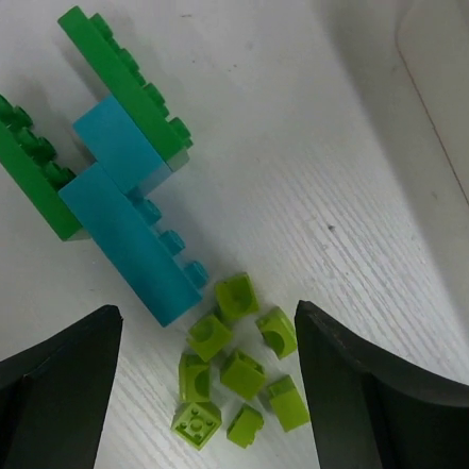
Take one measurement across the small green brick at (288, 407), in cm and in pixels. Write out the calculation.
Real span ≈ 2.0 cm
Endpoints: (276, 382), (298, 426)
Span in pixels = √((298 − 276)² + (426 − 382)²) = 49 px
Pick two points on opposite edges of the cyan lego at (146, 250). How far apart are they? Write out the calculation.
Real span ≈ 6.2 cm
Endpoints: (84, 172), (191, 307)
Span in pixels = √((191 − 84)² + (307 − 172)²) = 172 px
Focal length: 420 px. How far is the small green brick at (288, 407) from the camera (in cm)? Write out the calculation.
Distance = focal length × real span / span in pixels = 420 × 2.0 / 49 = 17.1 cm
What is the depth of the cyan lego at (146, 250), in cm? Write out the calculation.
Distance = focal length × real span / span in pixels = 420 × 6.2 / 172 = 15.1 cm
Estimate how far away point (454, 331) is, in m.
0.190
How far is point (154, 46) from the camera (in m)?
0.177
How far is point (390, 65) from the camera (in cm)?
18.0
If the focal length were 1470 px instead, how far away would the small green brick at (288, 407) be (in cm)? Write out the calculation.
Distance = focal length × real span / span in pixels = 1470 × 2.0 / 49 = 60.0 cm
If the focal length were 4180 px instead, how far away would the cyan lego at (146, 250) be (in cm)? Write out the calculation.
Distance = focal length × real span / span in pixels = 4180 × 6.2 / 172 = 150.7 cm
